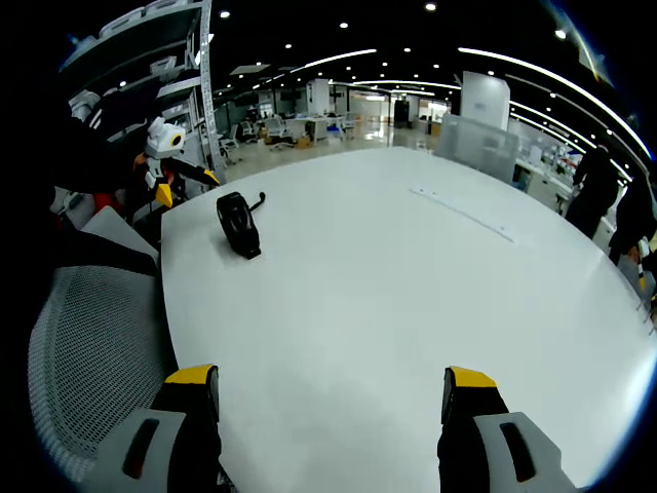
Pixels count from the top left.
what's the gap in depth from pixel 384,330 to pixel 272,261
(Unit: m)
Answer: 0.084
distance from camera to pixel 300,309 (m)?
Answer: 0.233
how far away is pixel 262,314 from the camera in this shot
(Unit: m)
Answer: 0.228
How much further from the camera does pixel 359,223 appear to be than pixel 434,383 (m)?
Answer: 0.197
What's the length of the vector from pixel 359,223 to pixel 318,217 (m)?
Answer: 0.073
